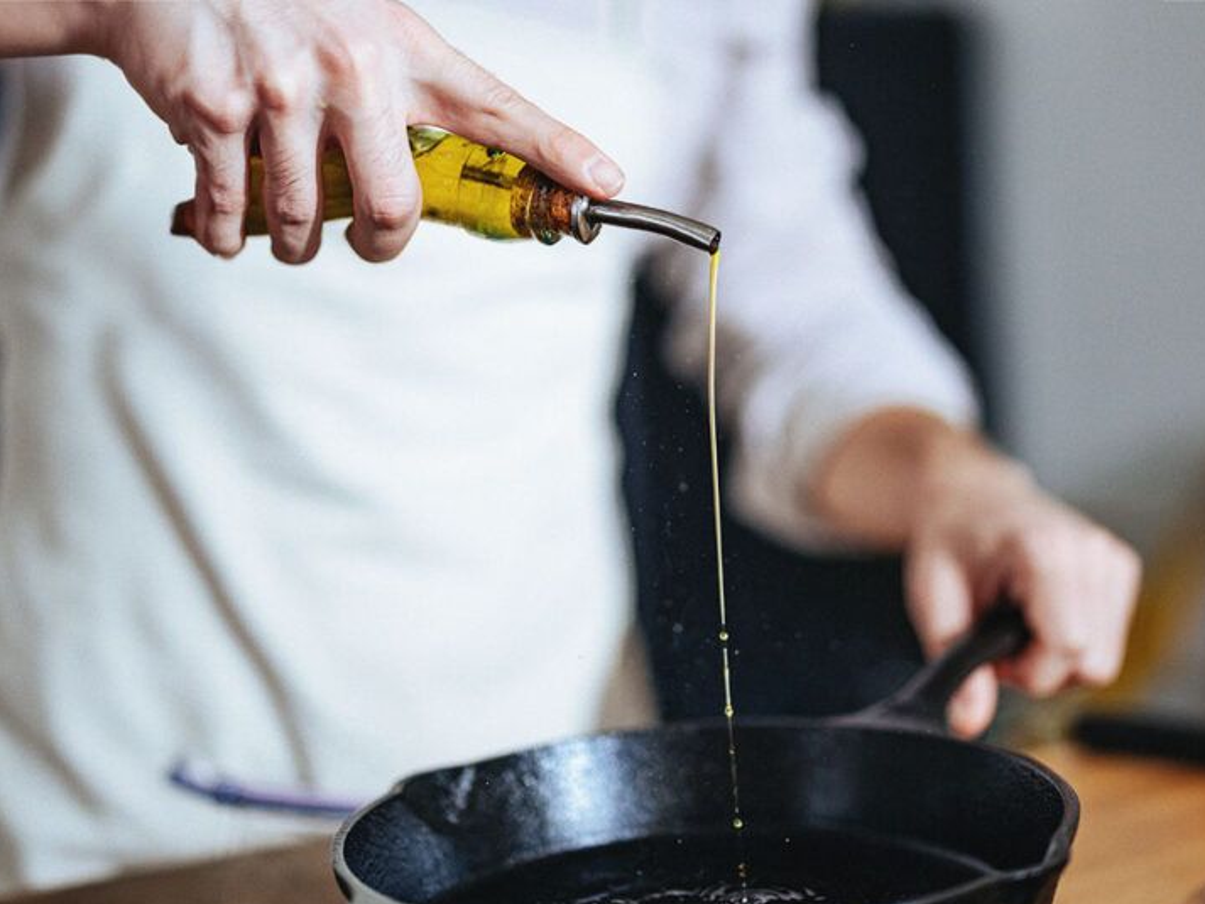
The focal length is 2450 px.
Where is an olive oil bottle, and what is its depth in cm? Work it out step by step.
Pixel: (482, 200)
Edges: (181, 205), (717, 230)
Size in the image = √((717 − 181)² + (230 − 205)²) = 537 px
Real size ≈ 20.9 cm
Depth = focal length × real size ÷ size in the image = 2450 × 20.9 ÷ 537 = 95.4 cm
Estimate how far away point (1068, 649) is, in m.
1.284
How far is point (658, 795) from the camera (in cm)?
106.8
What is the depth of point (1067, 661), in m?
1.293
